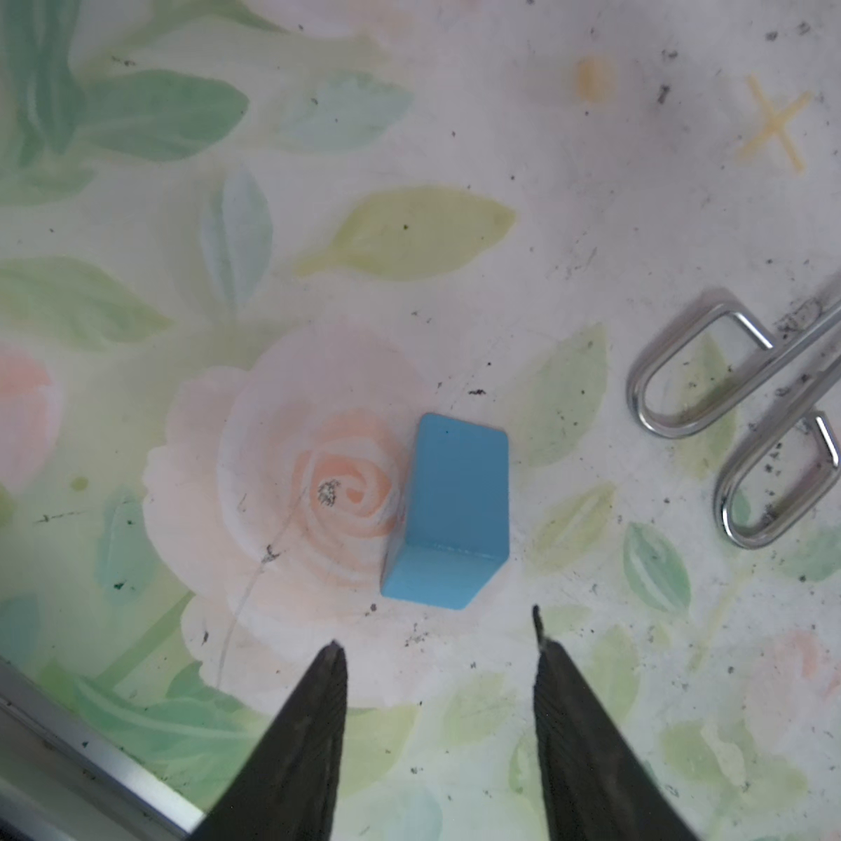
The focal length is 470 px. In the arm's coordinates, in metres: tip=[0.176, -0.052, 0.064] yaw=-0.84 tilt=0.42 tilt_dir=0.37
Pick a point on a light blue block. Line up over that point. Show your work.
Light blue block: at (450, 510)
Spot straight below the gripper: (416, 586)
Offset right in the image: about 0.008 m
Offset up in the image: about 0.022 m
Image right, in the arm's axes = (cos(yaw), sin(yaw)) = (cos(-0.84), sin(-0.84)) = (0.667, -0.745)
Image up, in the arm's axes = (-sin(yaw), cos(yaw)) = (0.745, 0.667)
Move = offset right * image right + offset up * image up = 0.008 * (0.667, -0.745) + 0.022 * (0.745, 0.667) = (0.022, 0.009) m
Goal = tip + move = (0.176, -0.052) + (0.022, 0.009) = (0.198, -0.043) m
Length of the move = sqrt(0.022^2 + 0.009^2) = 0.024 m
Lined up before the move (within 0.02 m)? 0.024 >= 0.02, so no
